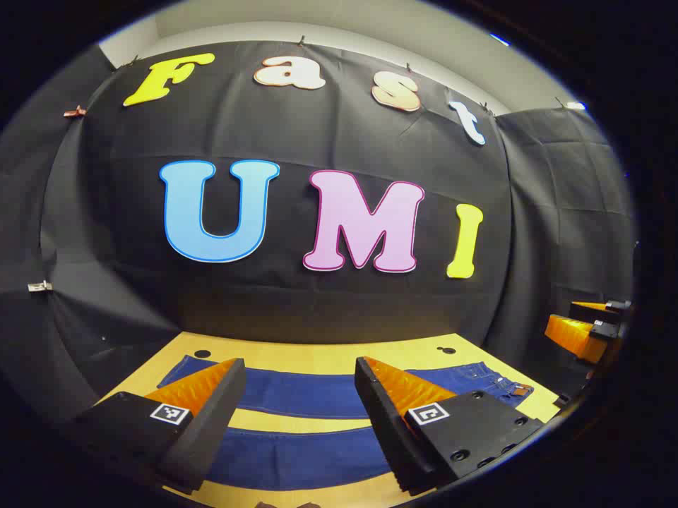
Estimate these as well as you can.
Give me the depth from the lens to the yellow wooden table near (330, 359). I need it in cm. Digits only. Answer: 68.3
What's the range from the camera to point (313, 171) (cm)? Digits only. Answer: 69.8
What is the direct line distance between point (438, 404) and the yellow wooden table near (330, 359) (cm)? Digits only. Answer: 69.6
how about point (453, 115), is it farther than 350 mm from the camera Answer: yes
